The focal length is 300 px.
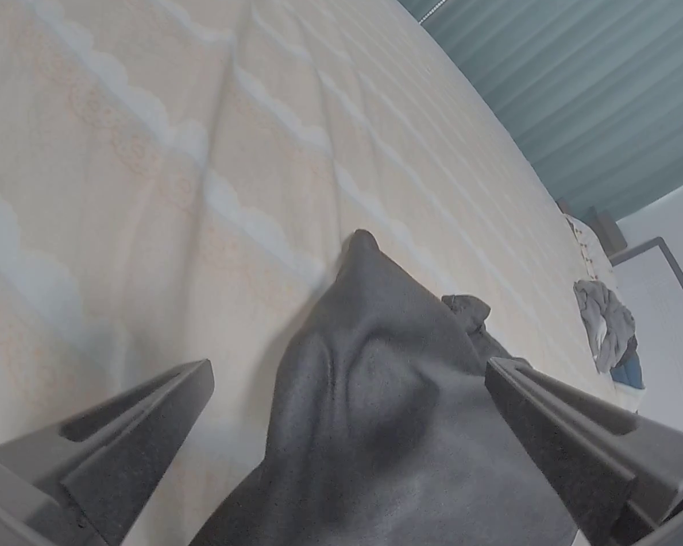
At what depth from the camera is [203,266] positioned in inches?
4.02

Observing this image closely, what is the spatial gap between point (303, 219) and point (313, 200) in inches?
0.57

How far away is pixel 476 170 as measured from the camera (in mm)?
396

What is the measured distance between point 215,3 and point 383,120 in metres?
0.17

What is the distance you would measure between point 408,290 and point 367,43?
1.183 ft

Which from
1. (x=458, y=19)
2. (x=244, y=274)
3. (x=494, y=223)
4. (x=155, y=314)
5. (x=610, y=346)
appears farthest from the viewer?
(x=458, y=19)

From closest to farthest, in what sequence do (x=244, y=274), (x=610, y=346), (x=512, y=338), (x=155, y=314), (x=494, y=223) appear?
(x=155, y=314) → (x=244, y=274) → (x=512, y=338) → (x=494, y=223) → (x=610, y=346)

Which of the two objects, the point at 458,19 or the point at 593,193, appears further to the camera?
the point at 593,193

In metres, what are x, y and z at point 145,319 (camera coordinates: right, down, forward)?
(-0.060, 0.016, 0.083)

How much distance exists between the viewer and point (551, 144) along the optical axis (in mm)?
1328

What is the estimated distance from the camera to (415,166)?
25.5 centimetres

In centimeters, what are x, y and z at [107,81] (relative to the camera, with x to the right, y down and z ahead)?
(-10.2, -7.7, 9.0)

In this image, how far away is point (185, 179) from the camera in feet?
0.35

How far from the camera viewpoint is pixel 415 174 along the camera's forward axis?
25.0cm

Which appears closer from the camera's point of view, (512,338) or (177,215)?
(177,215)

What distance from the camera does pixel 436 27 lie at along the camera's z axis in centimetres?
108.9

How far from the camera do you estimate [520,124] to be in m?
1.31

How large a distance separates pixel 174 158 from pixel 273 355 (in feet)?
0.28

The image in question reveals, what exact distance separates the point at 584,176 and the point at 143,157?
205.5 cm

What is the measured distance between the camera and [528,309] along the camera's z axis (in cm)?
33.0

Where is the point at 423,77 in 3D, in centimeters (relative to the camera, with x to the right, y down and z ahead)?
(14.2, -33.3, 43.3)

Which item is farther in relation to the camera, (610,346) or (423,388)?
(610,346)
